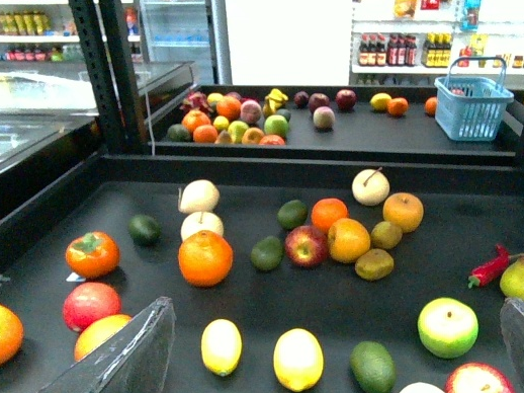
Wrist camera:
I'm curious how wide the lemon @ (297, 360) is. Answer in a sentence.
Edge to edge, the lemon @ (297, 360) spans 6.8 cm.
What's the range from the camera to the lemon @ (297, 360)? Answer in a sentence.
Along the camera's viewing axis, the lemon @ (297, 360) is 52.6 cm out.
